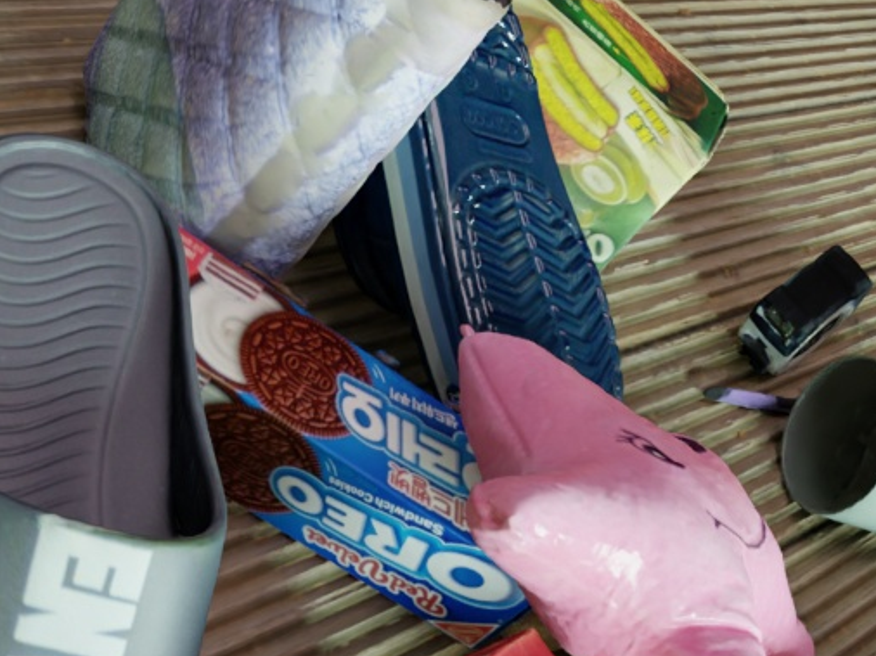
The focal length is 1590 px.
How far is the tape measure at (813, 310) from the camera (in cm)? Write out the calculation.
Endpoints: (745, 358), (857, 261)
Actual size ≈ 7.9 cm
Size in pixels = √((857 − 745)² + (358 − 261)²) = 148 px
Distance = focal length × actual size / size in pixels = 1590 × 7.9 / 148 = 84.9 cm
